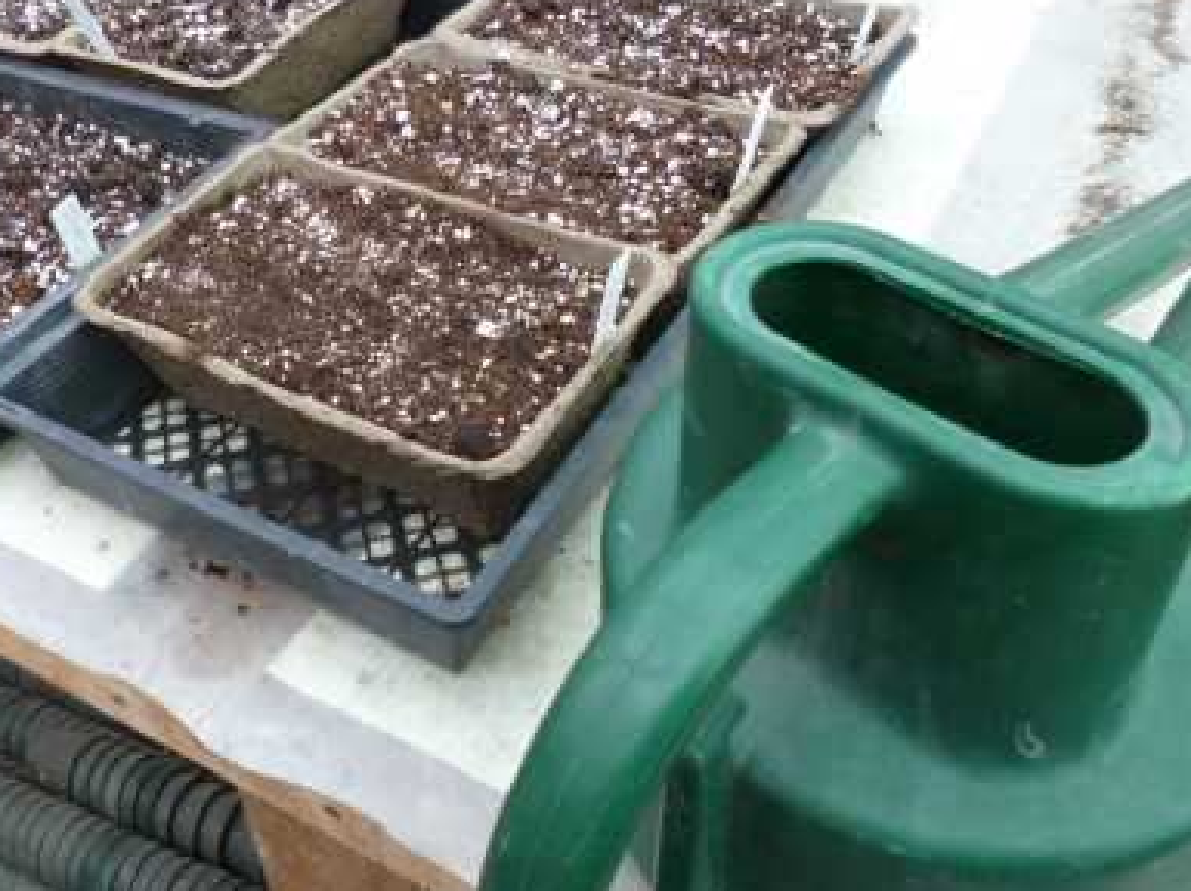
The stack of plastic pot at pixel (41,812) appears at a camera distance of 1.19 meters.
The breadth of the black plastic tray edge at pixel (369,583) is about 0.25 meters.
